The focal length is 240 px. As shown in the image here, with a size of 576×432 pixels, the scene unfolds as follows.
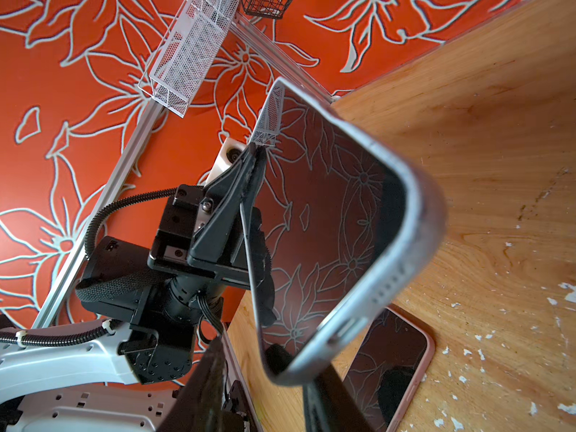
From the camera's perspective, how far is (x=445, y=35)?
1.575 ft

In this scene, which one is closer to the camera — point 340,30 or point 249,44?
point 340,30

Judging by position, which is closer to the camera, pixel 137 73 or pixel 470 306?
pixel 470 306

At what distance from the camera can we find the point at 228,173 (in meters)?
0.178

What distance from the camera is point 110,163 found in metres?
0.554

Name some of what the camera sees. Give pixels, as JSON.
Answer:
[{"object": "light grey phone case", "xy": [419, 224]}]

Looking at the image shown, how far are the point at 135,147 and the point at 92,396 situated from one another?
0.478 meters

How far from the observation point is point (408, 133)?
17.26 inches

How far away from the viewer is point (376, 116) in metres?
0.540

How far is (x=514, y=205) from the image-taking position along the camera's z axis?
274 millimetres

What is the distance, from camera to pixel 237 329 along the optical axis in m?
0.634

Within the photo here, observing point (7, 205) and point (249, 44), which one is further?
point (249, 44)

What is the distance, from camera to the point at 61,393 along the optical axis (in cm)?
29.6

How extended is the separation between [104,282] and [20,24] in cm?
66.0

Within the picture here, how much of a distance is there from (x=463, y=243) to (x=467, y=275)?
0.114ft

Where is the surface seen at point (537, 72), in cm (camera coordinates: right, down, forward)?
(29.0, -15.8, 31.3)

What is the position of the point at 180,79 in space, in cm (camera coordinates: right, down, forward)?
(-22.6, -26.7, 47.9)

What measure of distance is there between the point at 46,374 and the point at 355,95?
760mm
